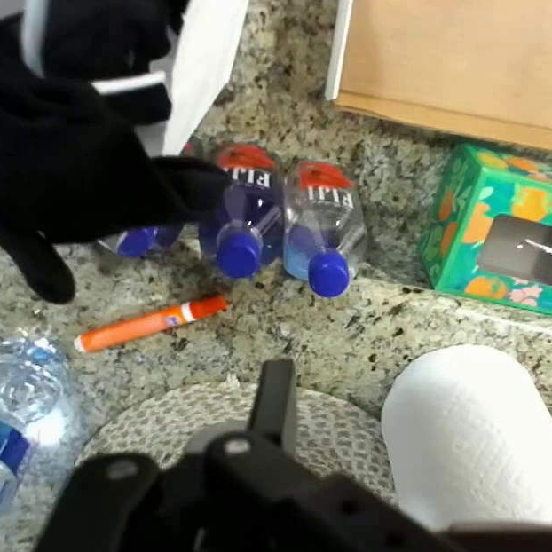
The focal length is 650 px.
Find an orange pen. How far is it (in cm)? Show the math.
Pixel: (183, 313)
Edge pixels: (75, 346), (225, 301)
Size in pixels = √((225 - 75)² + (346 - 301)²) = 157 px
Real size ≈ 13.0 cm
Depth = focal length · real size / size in pixels = 650 · 13.0 / 157 = 53.8 cm
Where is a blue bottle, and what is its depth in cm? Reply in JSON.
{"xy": [241, 236], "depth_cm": 46.4}
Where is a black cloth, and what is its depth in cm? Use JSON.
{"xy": [33, 161], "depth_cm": 24.4}
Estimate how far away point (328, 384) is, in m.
0.607
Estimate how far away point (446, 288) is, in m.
0.590
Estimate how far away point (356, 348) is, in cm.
58.8
